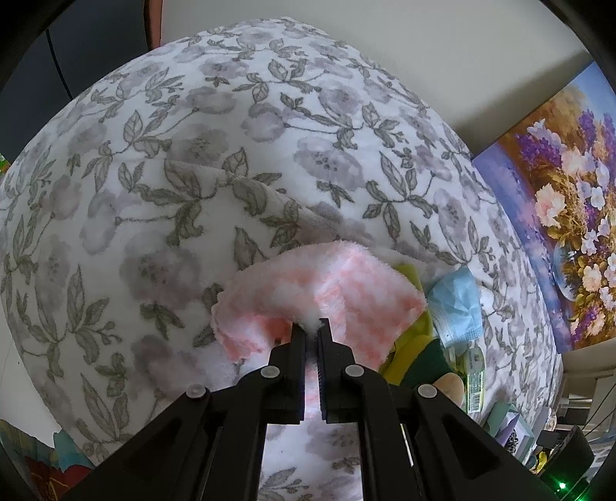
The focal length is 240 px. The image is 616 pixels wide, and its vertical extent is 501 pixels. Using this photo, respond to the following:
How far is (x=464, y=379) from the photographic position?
187 millimetres

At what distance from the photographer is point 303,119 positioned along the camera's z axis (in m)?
0.226

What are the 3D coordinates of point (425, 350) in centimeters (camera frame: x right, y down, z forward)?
(9.7, 7.0, 16.7)

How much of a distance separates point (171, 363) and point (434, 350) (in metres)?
0.211

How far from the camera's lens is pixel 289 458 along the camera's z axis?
15.2 centimetres

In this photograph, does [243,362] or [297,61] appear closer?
[243,362]

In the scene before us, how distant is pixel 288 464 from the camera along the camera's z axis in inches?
5.90

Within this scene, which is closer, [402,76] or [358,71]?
[358,71]

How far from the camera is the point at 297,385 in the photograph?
0.072 m

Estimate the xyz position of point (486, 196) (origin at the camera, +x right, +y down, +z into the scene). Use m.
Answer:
(0.299, -0.114, 0.299)

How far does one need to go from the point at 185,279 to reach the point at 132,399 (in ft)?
0.374

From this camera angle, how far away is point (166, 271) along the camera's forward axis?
159 millimetres

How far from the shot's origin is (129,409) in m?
0.125

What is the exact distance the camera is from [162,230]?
164mm

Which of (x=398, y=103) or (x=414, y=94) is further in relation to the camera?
(x=414, y=94)

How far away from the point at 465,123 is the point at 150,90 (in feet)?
1.684

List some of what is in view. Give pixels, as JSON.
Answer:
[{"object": "pink-and-white fluffy cloth", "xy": [323, 293]}]

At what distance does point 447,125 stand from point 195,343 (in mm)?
483
